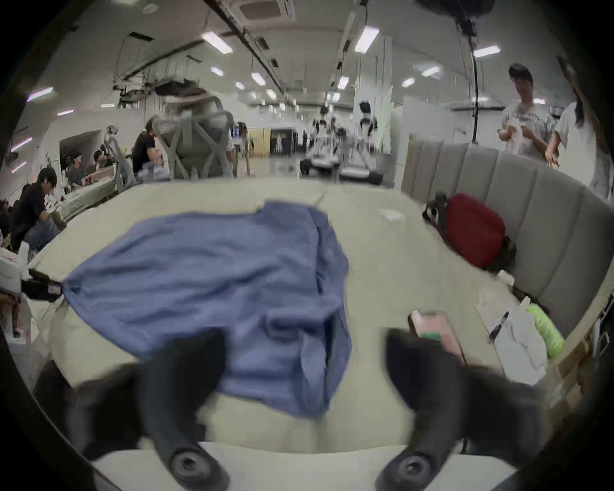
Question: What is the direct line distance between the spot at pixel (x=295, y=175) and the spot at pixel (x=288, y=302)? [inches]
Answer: They're about 145.2 inches apart.

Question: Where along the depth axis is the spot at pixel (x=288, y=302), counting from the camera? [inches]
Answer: Roughly 9.7 inches from the viewpoint.

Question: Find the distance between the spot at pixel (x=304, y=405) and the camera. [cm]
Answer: Roughly 13.6 centimetres.

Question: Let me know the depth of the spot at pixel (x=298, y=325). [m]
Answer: The camera is 0.197 metres from the spot at pixel (x=298, y=325).

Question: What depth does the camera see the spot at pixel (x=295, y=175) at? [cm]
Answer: Close to 359.4 centimetres.

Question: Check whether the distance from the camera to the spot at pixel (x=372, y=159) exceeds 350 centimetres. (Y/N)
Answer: N.

